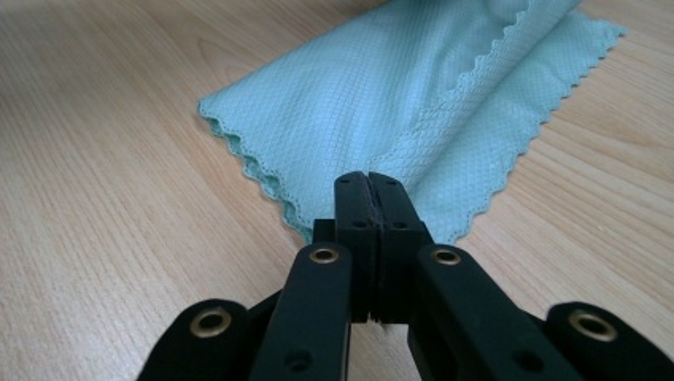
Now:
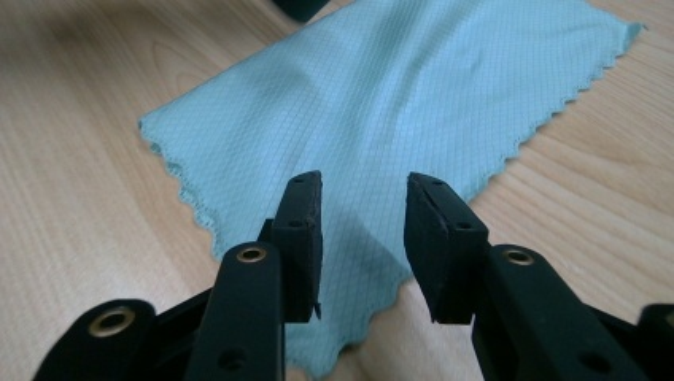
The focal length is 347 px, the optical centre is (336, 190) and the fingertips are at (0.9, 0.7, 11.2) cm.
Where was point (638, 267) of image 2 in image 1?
[665, 231]
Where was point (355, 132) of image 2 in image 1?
[395, 111]
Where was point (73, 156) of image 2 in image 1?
[137, 138]
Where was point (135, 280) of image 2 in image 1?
[212, 246]
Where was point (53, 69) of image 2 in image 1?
[106, 61]
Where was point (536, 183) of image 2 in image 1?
[565, 161]
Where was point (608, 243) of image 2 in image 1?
[636, 211]
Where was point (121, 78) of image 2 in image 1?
[173, 70]
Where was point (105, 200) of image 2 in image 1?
[173, 176]
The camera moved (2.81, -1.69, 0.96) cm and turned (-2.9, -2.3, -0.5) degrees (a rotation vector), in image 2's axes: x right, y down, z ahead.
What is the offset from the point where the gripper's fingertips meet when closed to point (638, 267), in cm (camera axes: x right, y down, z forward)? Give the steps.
In image 1: (665, 231)
Lens distortion: small
Corrected for the turn = (665, 231) rotated by (2.9, 2.3, 0.5) degrees = (690, 218)
Parallax in x = 690 − 638 = 52 px
Pixels from centre = 690 − 336 = 354 px
Depth = (focal length × move right − pixels from centre × move ahead) ÷ parallax = (347 × 2.81 − 354 × 0.96) ÷ 52 = (975.07 − 339.84) ÷ 52 = 635.23 ÷ 52 = 12.2 cm
Right of the camera = (x − centre x) × depth ÷ focal length = (638 − 336) × 12.2 ÷ 347 = 10.6 cm
Down from the camera = (y − centre y) × depth ÷ focal length = (267 − 190) × 12.2 ÷ 347 = 2.7 cm
Offset = (right, down, depth) − fingertips = (10.6, 2.7, 12.2) − (0.9, 0.7, 11.2) = (9.7, 2.0, 1.0) cm
Would closing now pinch that exact spot? no
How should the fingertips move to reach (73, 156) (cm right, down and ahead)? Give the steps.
In image 1: (137, 138)
Lens distortion: small
Corrected for the turn = (137, 138) rotated by (2.9, 2.3, 0.5) degrees = (154, 120)
Parallax in x = 154 − 73 = 81 px
Pixels from centre = 154 − 336 = -182 px
Depth = (focal length × move right − pixels from centre × move ahead) ÷ parallax = (347 × 2.81 − (-182) × 0.96) ÷ 81 = (975.07 − (-174.72)) ÷ 81 = 1149.79 ÷ 81 = 14.2 cm
Right of the camera = (x − centre x) × depth ÷ focal length = (73 − 336) × 14.2 ÷ 347 = -10.8 cm
Down from the camera = (y − centre y) × depth ÷ focal length = (156 − 190) × 14.2 ÷ 347 = -1.4 cm
Offset = (right, down, depth) − fingertips = (-10.8, -1.4, 14.2) − (0.9, 0.7, 11.2) = (-11.7, -2.1, 3.0) cm
Would closing now pinch that exact spot? no
